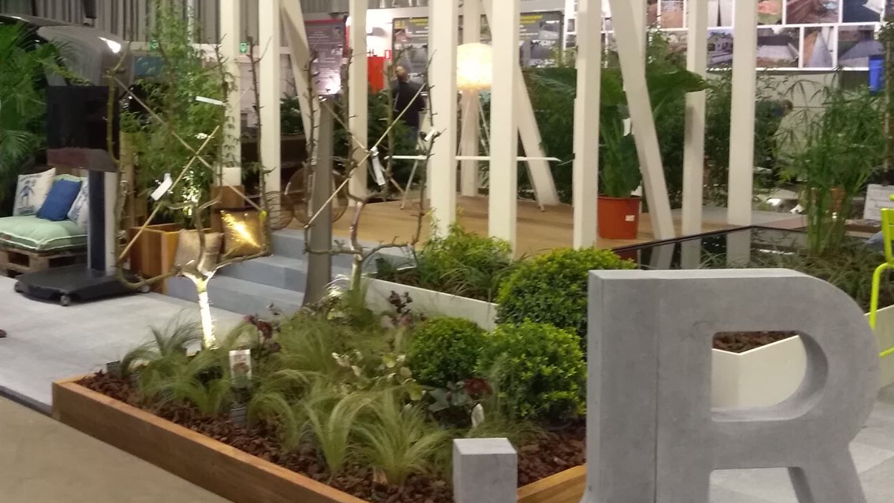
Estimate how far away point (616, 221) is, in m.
6.82
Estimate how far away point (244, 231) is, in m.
6.66
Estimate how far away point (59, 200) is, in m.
7.57
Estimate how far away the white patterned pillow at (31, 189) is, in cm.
789.8
